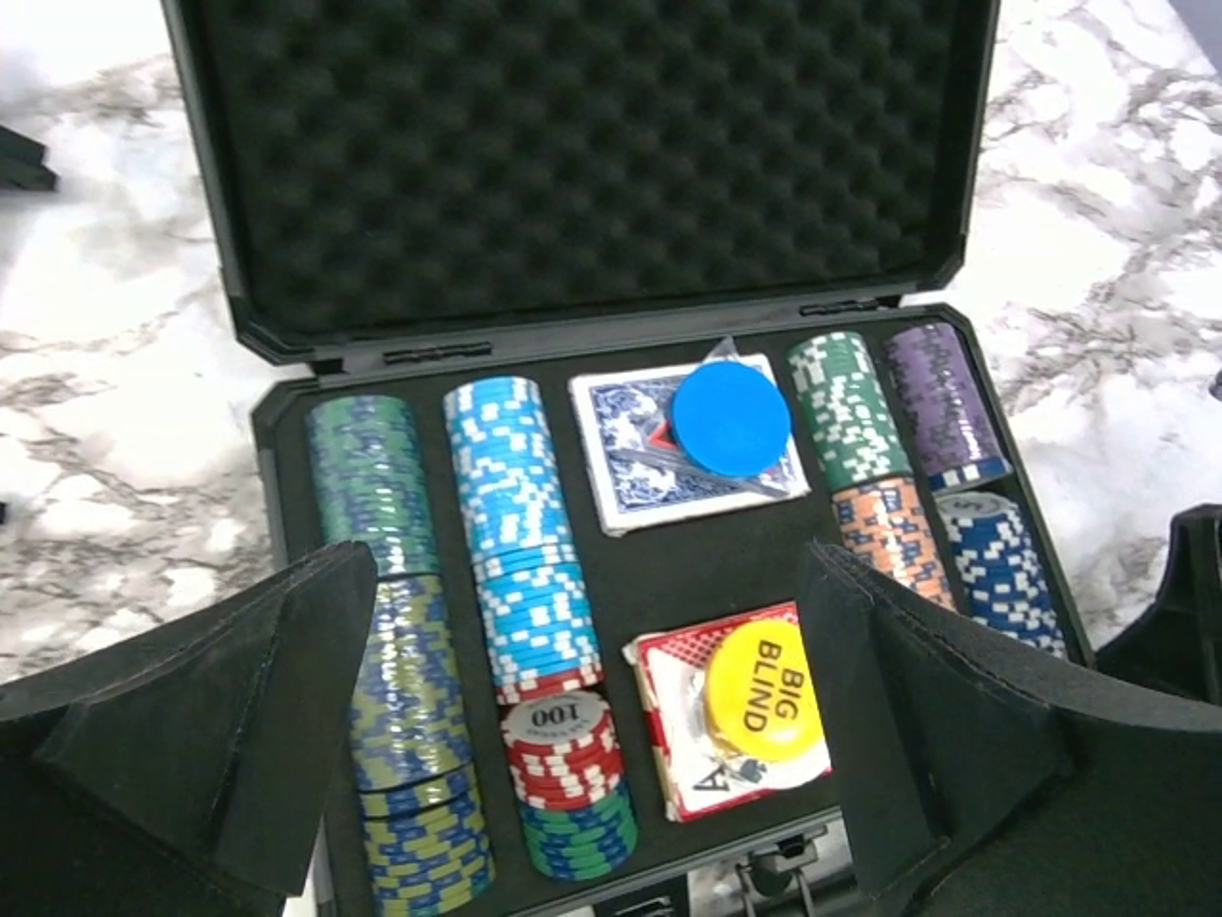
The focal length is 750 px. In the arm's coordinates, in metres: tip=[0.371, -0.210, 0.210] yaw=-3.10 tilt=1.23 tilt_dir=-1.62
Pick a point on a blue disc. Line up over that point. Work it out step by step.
Blue disc: at (728, 411)
Where the gripper would land: (511, 638)
Offset right in the image: about 0.081 m
Offset up in the image: about 0.090 m
Image right, in the arm's axes = (cos(yaw), sin(yaw)) = (cos(-3.10), sin(-3.10)) = (-0.999, -0.042)
Image up, in the arm's axes = (-sin(yaw), cos(yaw)) = (0.042, -0.999)
Move = offset right * image right + offset up * image up = 0.081 * (-0.999, -0.042) + 0.090 * (0.042, -0.999) = (-0.077, -0.093) m
Target = tip + move = (0.371, -0.210) + (-0.077, -0.093) = (0.294, -0.303) m
Distance to move = sqrt((-0.077)^2 + (-0.093)^2) = 0.121 m
Lined up before the move (within 0.02 m)? 0.121 >= 0.02, so no
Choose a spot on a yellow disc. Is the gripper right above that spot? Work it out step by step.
Yellow disc: at (760, 707)
Where the gripper would land: (511, 638)
Offset right in the image: about 0.089 m
Offset up in the image: about -0.024 m
Image right, in the arm's axes = (cos(yaw), sin(yaw)) = (cos(-3.10), sin(-3.10)) = (-0.999, -0.042)
Image up, in the arm's axes = (-sin(yaw), cos(yaw)) = (0.042, -0.999)
Move = offset right * image right + offset up * image up = 0.089 * (-0.999, -0.042) + (-0.024) * (0.042, -0.999) = (-0.090, 0.020) m
Target = tip + move = (0.371, -0.210) + (-0.090, 0.020) = (0.281, -0.190) m
Distance to move = sqrt((-0.090)^2 + 0.020^2) = 0.092 m
Lined up (within 0.02 m)? 0.092 >= 0.02, so no
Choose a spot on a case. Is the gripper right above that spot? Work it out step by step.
Case: at (548, 191)
Where the gripper would land: (511, 638)
Offset right in the image: about 0.006 m
Offset up in the image: about 0.183 m
Image right, in the arm's axes = (cos(yaw), sin(yaw)) = (cos(-3.10), sin(-3.10)) = (-0.999, -0.042)
Image up, in the arm's axes = (-sin(yaw), cos(yaw)) = (0.042, -0.999)
Move = offset right * image right + offset up * image up = 0.006 * (-0.999, -0.042) + 0.183 * (0.042, -0.999) = (0.002, -0.183) m
Target = tip + move = (0.371, -0.210) + (0.002, -0.183) = (0.373, -0.393) m
Distance to move = sqrt(0.002^2 + (-0.183)^2) = 0.183 m
Lined up (within 0.02 m)? 0.183 >= 0.02, so no
